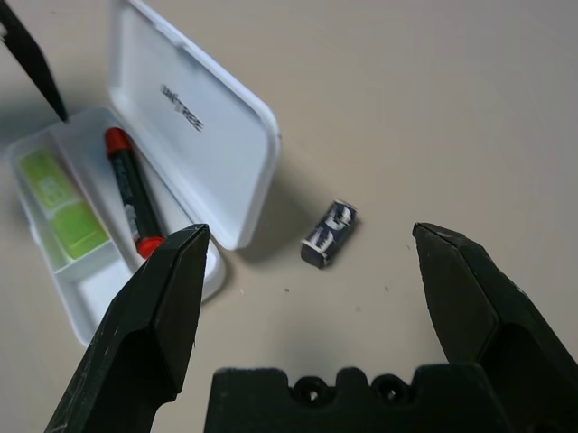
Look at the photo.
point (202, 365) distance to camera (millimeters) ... 188
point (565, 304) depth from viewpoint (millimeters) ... 193
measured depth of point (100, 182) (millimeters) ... 264
